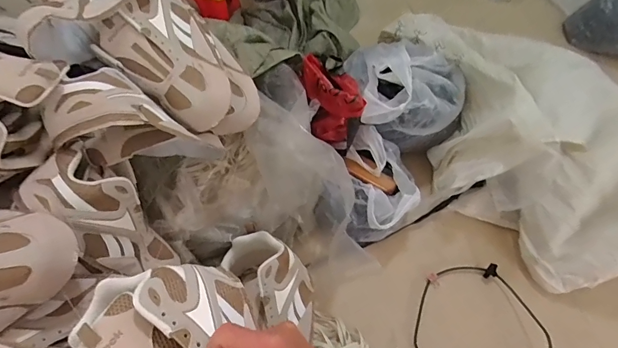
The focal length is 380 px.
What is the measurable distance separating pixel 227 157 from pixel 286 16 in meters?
0.469

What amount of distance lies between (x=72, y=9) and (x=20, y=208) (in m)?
0.266

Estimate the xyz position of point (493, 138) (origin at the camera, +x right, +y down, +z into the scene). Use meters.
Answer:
(0.345, -0.067, 0.714)

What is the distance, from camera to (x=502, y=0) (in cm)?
124.1

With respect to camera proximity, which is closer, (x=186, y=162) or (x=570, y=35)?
(x=186, y=162)

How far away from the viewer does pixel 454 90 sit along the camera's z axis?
81.2cm

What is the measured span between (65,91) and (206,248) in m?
0.340

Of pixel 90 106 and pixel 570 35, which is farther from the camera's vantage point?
pixel 570 35

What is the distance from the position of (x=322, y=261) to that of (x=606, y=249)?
52.4 cm

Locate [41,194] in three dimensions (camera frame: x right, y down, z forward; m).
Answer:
(-0.330, 0.026, 0.456)

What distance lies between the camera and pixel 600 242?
0.712 metres

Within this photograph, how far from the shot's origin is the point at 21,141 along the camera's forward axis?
48.4 centimetres

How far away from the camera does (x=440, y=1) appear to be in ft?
4.149

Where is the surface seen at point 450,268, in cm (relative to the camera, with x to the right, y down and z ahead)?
(29.0, 19.5, 78.2)

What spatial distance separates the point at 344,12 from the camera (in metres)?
1.136

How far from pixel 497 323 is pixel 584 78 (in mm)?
496

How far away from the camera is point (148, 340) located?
12.12 inches

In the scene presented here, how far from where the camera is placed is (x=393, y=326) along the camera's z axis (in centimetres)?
69.9

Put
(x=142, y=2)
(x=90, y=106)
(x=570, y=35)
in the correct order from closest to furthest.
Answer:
(x=90, y=106)
(x=142, y=2)
(x=570, y=35)

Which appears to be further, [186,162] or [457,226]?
[457,226]

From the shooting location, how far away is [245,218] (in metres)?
0.667

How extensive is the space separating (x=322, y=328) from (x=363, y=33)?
0.961m

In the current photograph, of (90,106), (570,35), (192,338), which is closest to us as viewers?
(192,338)
